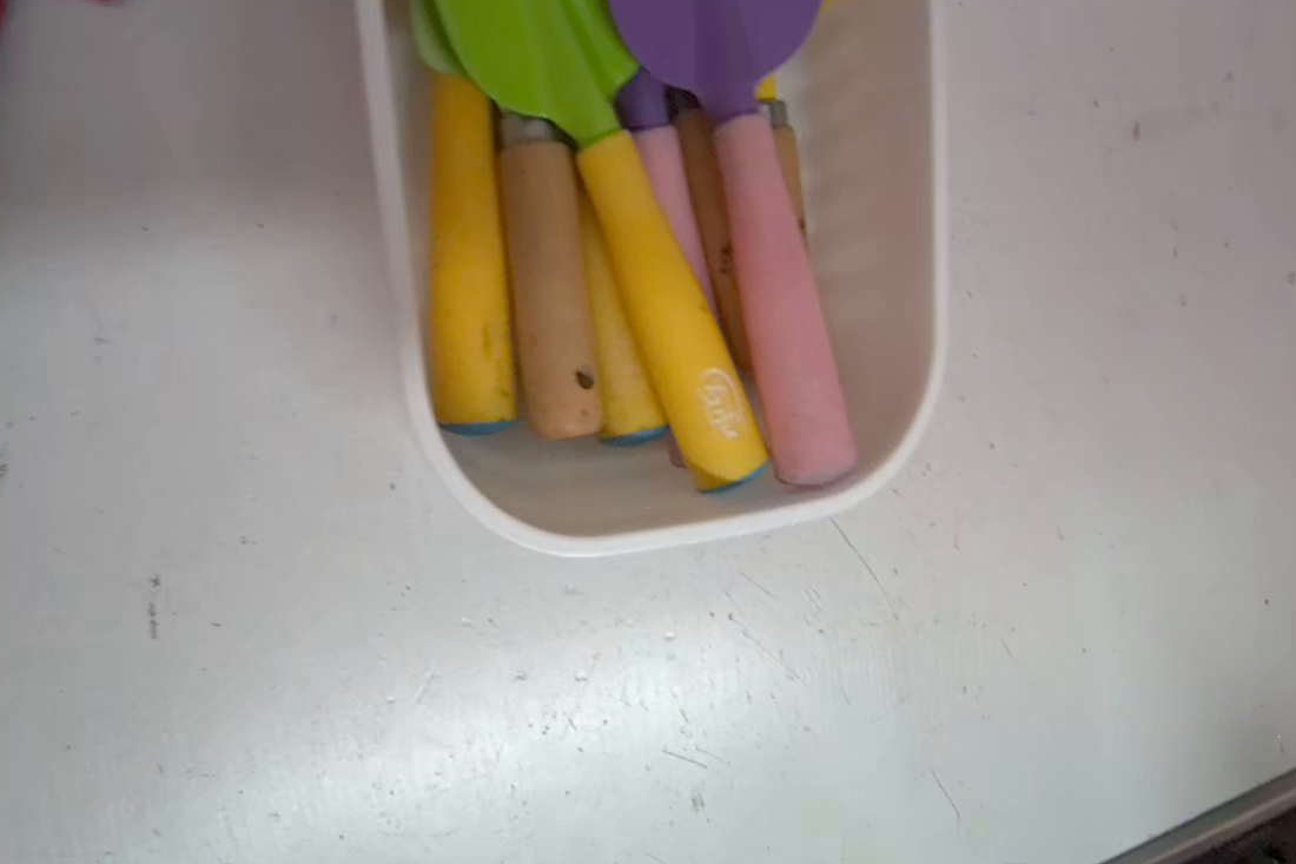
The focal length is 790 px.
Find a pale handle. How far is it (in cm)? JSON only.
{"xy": [797, 377], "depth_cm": 23.1}
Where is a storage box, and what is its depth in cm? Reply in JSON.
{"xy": [601, 520], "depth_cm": 21.8}
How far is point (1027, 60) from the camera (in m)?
0.32
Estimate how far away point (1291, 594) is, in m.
0.42
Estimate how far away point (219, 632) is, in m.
0.24
